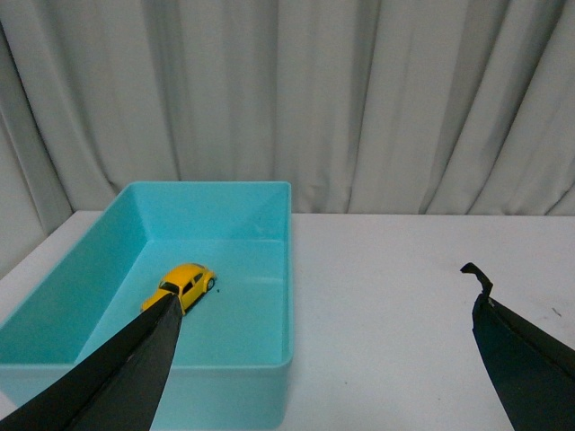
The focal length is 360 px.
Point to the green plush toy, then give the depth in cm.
I'd need a view that shows the green plush toy, and this one doesn't.
Locate a white table and estimate the distance from the camera (cm).
(x=404, y=304), 46.1 cm
how far pixel (x=82, y=413) from pixel (x=312, y=125)
[cm]
About 48.8 cm.
Locate the yellow beetle toy with one point.
(x=184, y=284)
Estimate depth: pixel (x=550, y=176). [cm]
About 56.9 cm.
Tell me the distance from the viewpoint to the turquoise bin at (x=269, y=215). [cm]
About 55.7 cm.
